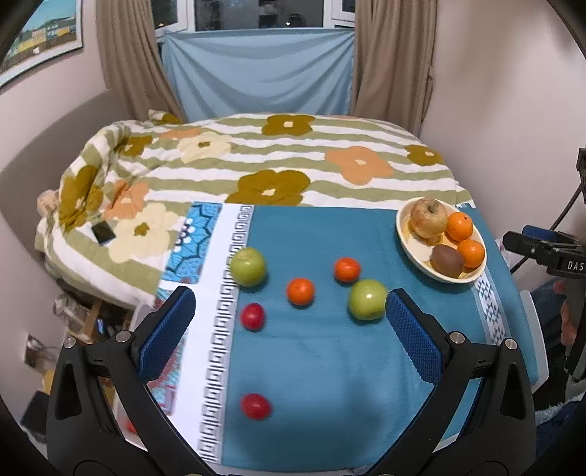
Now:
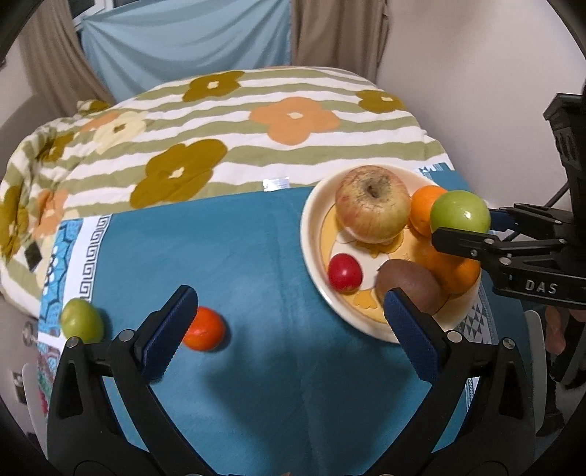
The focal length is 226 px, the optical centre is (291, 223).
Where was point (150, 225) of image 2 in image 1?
[294, 216]
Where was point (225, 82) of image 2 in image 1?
[298, 123]
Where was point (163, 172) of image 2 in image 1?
[254, 189]
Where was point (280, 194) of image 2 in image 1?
[375, 211]
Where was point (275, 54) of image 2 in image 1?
[337, 102]
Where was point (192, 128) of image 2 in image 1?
[277, 159]
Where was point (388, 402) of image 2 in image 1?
[442, 323]
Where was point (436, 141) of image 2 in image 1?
[465, 190]
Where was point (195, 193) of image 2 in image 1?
hidden
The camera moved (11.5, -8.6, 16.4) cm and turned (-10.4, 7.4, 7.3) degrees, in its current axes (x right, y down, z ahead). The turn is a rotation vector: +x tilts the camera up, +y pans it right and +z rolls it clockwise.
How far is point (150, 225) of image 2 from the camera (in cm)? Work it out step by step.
Same point in image 1: (294, 216)
Lens distortion: too large to triangulate
Depth by eye ≈ 23.2 cm
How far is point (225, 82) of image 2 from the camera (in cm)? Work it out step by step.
Same point in image 1: (298, 123)
Lens distortion: too large to triangulate
Depth by eye ≈ 81.5 cm
